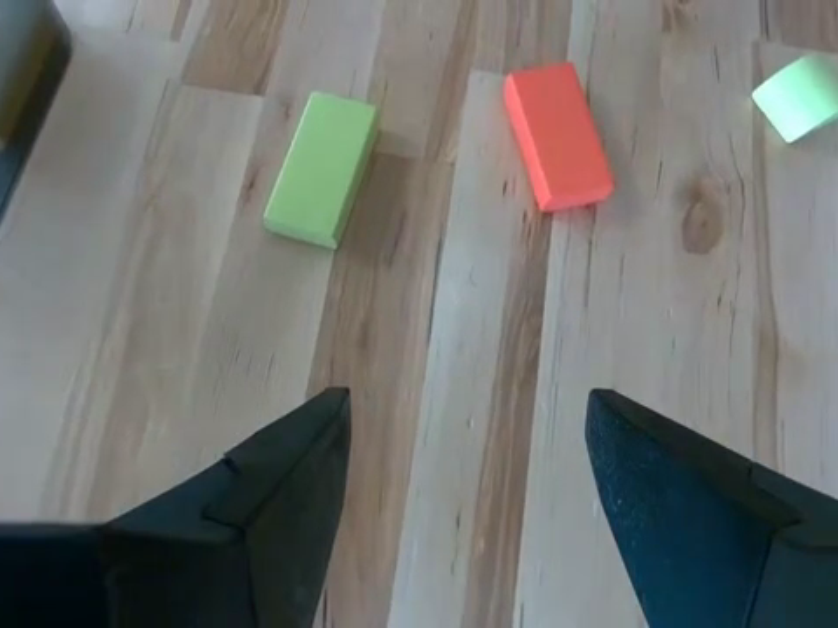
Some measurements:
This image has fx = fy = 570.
The gap from the gripper tips to the red bar seen at (559, 135) is around sixteen centimetres.
I need to move sideways to line up with the green bar seen at (322, 143), and the move is five centimetres to the left.
Only counting the approach direction, the green bar seen at (322, 143) is forward of the fingertip plane by fourteen centimetres.
